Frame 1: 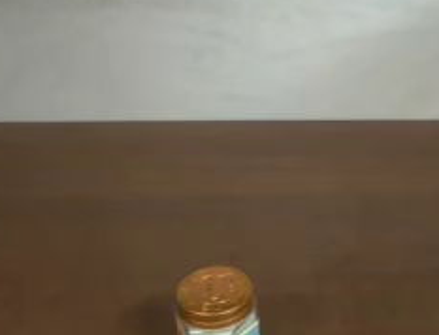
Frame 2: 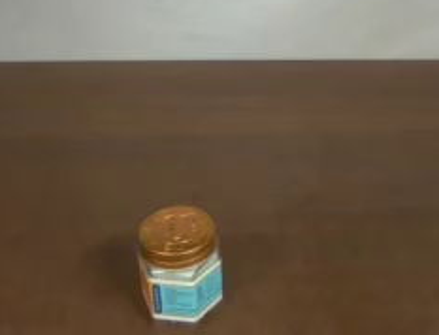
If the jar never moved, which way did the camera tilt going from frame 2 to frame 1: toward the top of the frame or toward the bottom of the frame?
toward the top of the frame
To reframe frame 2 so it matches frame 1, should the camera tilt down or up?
up
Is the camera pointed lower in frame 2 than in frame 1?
yes
